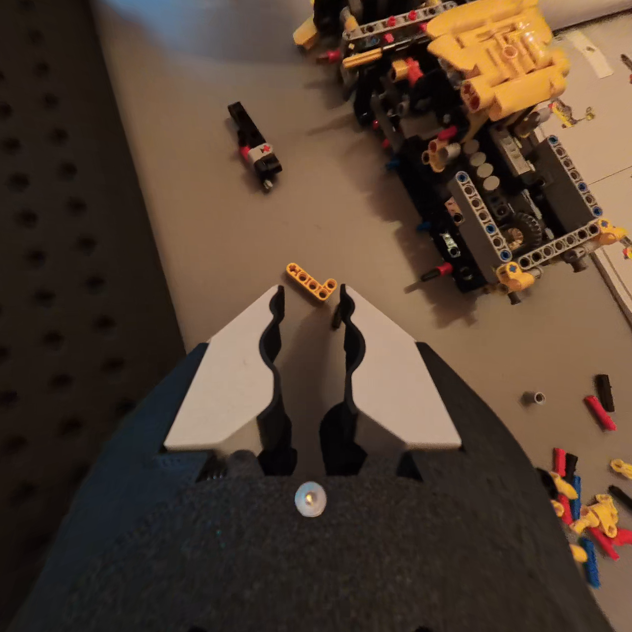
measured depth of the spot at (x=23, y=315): 12.8 centimetres
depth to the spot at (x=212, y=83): 18.2 centimetres
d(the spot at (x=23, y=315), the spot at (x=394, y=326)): 17.3 centimetres
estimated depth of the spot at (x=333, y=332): 16.5 centimetres
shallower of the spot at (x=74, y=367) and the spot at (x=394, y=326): the spot at (x=394, y=326)
